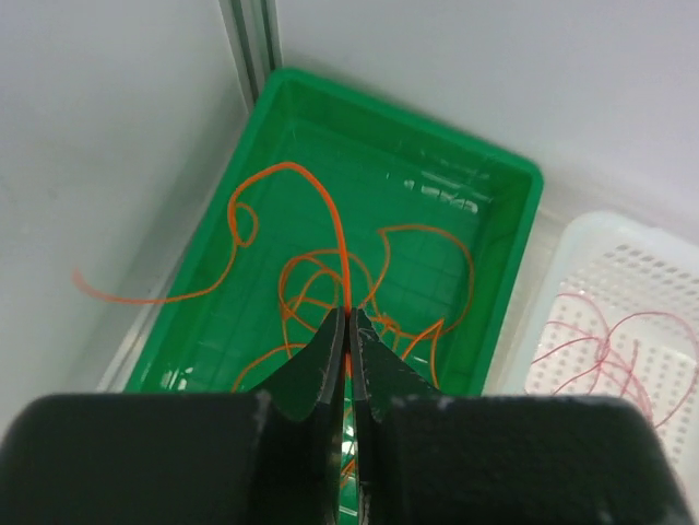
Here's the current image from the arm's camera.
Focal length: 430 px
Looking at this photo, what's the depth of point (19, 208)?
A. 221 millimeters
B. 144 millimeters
A
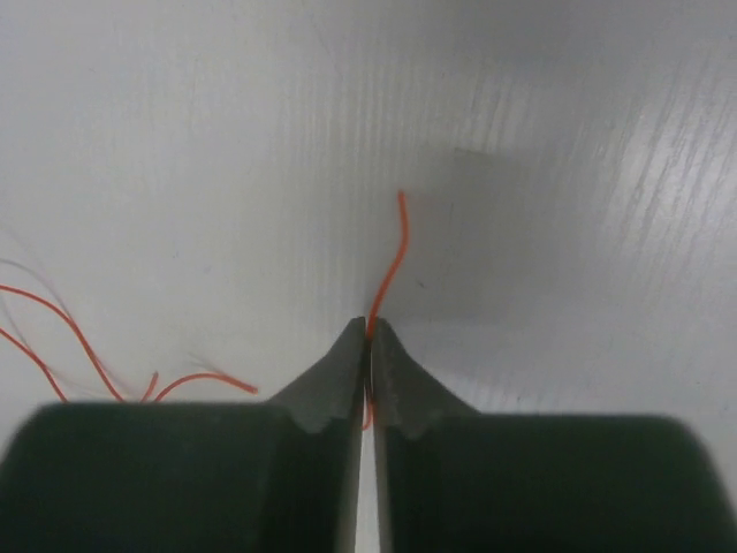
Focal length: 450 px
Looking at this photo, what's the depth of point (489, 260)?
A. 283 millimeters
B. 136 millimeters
B
